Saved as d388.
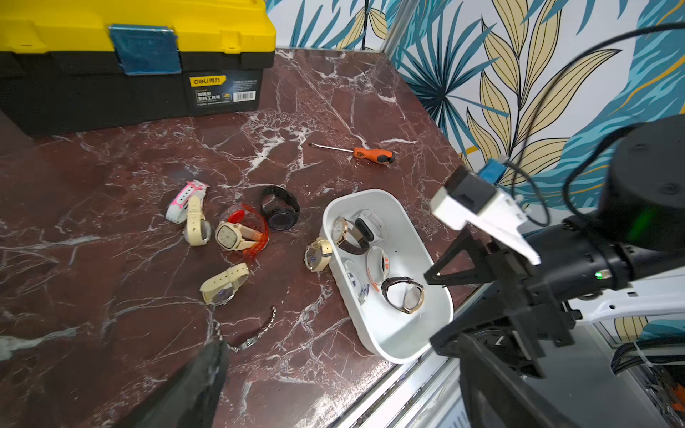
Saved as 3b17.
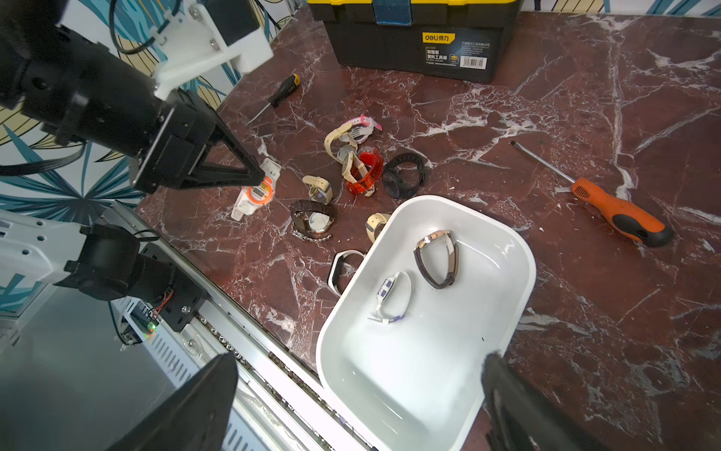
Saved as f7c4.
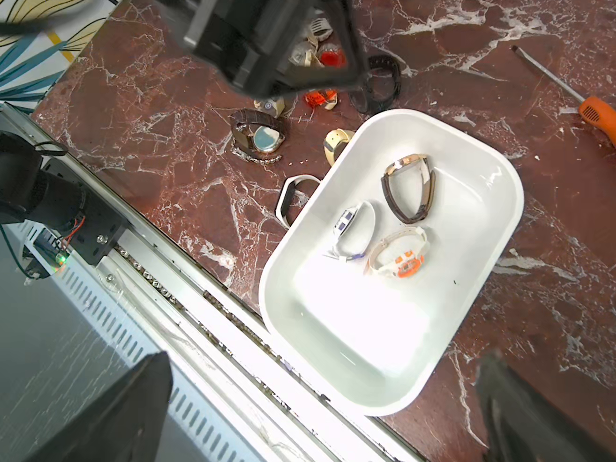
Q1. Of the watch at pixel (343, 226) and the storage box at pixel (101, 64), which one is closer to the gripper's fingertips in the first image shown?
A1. watch

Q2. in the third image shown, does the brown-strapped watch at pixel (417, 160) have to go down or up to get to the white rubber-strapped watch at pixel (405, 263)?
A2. down

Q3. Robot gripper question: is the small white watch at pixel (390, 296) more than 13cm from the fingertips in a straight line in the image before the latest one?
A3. Yes

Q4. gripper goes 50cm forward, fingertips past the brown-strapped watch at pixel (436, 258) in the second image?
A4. Yes

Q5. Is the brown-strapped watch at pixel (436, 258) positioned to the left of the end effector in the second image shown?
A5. No

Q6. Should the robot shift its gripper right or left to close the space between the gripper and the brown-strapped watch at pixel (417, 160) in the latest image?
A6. right

